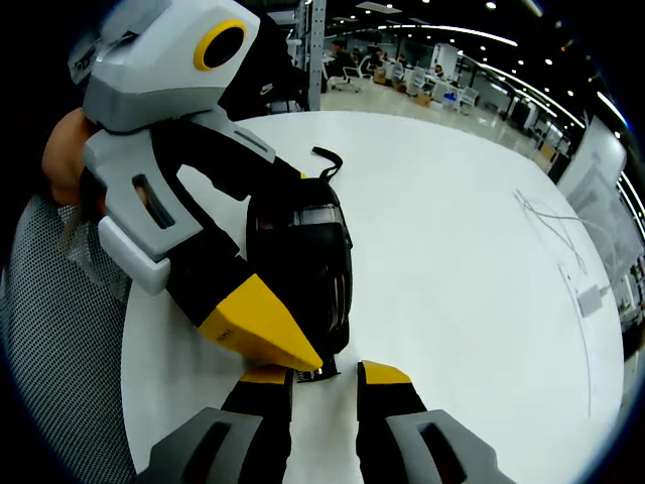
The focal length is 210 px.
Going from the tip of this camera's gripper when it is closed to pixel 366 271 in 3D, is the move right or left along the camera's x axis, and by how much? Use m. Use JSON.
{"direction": "right", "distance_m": 0.029}

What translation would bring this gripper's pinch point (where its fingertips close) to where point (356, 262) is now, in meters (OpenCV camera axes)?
(0.021, -0.057, 0.047)

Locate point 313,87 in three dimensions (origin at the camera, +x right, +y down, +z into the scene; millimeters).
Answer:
(-44, -658, 631)

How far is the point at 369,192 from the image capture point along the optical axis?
22.0 centimetres

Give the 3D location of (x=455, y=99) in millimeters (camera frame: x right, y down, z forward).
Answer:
(2382, -2904, 2553)

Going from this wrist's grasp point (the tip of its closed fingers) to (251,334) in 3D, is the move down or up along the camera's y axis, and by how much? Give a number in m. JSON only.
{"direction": "up", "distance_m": 0.037}

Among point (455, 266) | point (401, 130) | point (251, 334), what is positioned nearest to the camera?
point (251, 334)

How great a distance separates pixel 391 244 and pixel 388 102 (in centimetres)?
342.8

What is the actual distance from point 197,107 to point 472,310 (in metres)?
0.25

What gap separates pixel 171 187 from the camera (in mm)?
64

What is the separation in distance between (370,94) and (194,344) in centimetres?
386.8

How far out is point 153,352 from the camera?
0.387ft

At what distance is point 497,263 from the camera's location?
18.0 cm

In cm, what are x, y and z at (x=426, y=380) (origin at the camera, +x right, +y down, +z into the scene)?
(7.2, 8.8, 12.1)

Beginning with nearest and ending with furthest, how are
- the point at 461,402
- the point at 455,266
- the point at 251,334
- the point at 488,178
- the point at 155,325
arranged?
the point at 251,334 → the point at 461,402 → the point at 155,325 → the point at 455,266 → the point at 488,178

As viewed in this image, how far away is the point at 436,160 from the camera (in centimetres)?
28.1

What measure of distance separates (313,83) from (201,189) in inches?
28.03

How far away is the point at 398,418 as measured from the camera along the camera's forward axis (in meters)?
0.05

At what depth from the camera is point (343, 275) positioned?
9.2 cm

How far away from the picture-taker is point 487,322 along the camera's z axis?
0.14 m

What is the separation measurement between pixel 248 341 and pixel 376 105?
10.521ft

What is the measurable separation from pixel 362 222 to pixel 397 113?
9.579 feet

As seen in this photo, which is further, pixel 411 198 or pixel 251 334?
pixel 411 198

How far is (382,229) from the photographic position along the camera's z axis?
0.629 feet

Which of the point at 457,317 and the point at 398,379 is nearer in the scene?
the point at 398,379

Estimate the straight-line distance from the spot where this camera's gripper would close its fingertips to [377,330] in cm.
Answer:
3.9

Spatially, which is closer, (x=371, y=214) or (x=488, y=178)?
(x=371, y=214)
